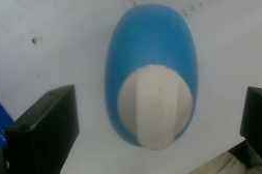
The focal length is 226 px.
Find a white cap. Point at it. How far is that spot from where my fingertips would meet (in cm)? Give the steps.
Where the fingertips would meet: pixel (157, 106), depth ~ 11.4 cm
White cap: pixel (155, 106), depth ~ 9.1 cm
Ahead = object depth - fingertip depth = 9.1 - 11.4 = -2.3 cm
Right of the fingertips ~ -0.2 cm
Down from the fingertips ~ -0.2 cm
Distance = sqrt(ahead**2 + right**2 + down**2) = sqrt((-2.3)**2 + (-0.2)**2 + (-0.2)**2) = 2.3 cm
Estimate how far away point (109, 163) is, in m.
0.307
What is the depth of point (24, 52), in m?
0.276
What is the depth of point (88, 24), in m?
0.270
